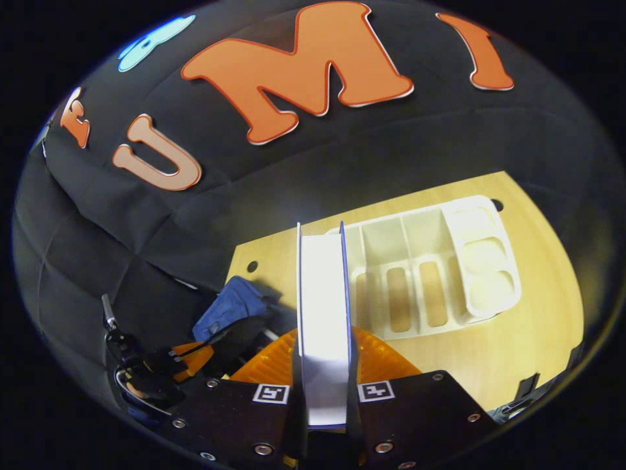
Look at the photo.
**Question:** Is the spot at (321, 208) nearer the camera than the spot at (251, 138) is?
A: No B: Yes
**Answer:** A

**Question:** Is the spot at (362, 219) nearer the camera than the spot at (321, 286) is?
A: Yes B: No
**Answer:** B

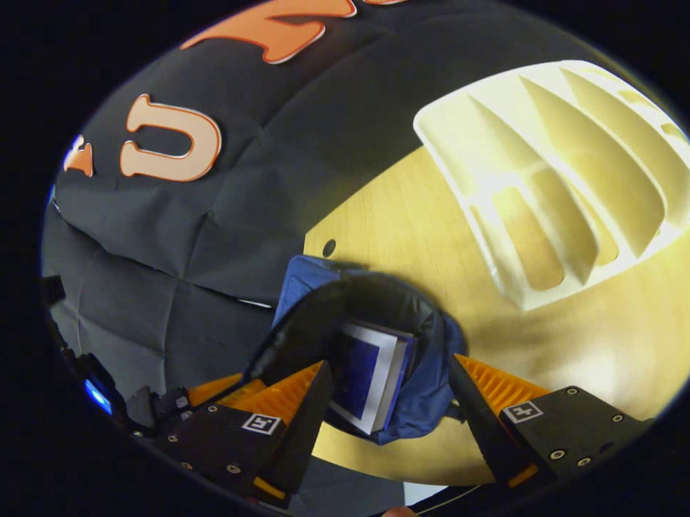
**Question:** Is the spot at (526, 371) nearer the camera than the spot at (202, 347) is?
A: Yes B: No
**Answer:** A

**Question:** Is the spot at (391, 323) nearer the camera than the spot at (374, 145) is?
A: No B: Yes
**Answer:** B

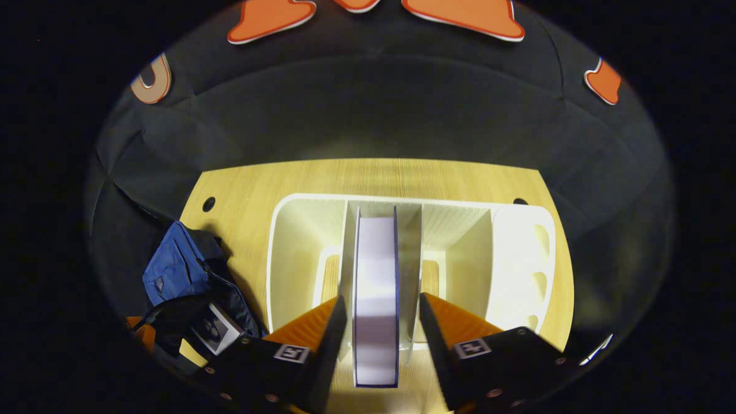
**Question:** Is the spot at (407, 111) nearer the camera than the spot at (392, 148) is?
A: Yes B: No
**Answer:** A

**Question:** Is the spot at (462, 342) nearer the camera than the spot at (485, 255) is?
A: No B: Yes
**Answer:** B

